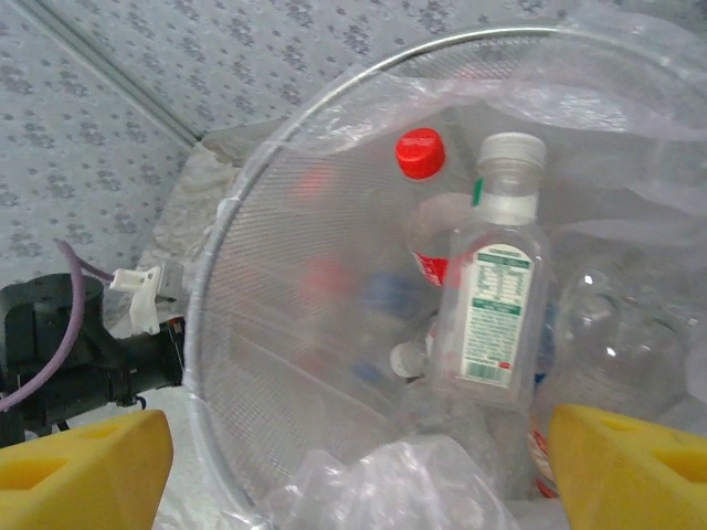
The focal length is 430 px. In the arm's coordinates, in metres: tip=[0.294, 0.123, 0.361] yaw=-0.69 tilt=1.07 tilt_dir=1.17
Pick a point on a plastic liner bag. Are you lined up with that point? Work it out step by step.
Plastic liner bag: pixel (409, 486)
Going straight down, the gripper lands at: (449, 462)
Gap right in the image: about -0.013 m
Gap up in the image: about -0.006 m
Image right, in the arm's axes = (cos(yaw), sin(yaw)) = (cos(-0.69), sin(-0.69)) = (0.771, -0.637)
Image up, in the arm's axes = (-sin(yaw), cos(yaw)) = (0.637, 0.771)
Move = gap right * image right + gap up * image up = -0.013 * (0.771, -0.637) + (-0.006) * (0.637, 0.771) = (-0.014, 0.004) m
Goal = tip + move = (0.294, 0.123) + (-0.014, 0.004) = (0.280, 0.127) m
Distance to move = sqrt((-0.014)^2 + 0.004^2) = 0.015 m
Lined up (within 0.02 m)? 0.015 < 0.02, so yes
